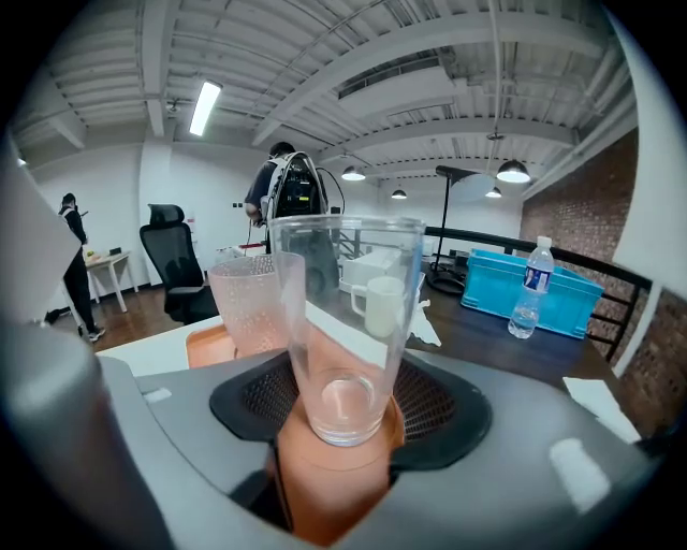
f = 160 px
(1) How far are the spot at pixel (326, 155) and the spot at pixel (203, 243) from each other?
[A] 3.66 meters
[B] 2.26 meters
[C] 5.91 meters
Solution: [A]
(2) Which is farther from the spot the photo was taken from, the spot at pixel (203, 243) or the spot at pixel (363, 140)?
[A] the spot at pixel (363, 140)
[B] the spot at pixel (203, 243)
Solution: [A]
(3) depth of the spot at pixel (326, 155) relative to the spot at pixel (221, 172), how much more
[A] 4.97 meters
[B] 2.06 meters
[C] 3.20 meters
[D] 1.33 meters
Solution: [D]
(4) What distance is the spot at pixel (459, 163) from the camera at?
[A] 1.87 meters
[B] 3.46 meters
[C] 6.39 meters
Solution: [B]
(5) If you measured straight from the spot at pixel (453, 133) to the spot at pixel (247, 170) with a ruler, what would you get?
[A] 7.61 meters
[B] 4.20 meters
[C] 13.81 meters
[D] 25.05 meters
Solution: [B]
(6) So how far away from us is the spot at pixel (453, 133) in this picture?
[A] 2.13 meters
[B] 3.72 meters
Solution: [A]
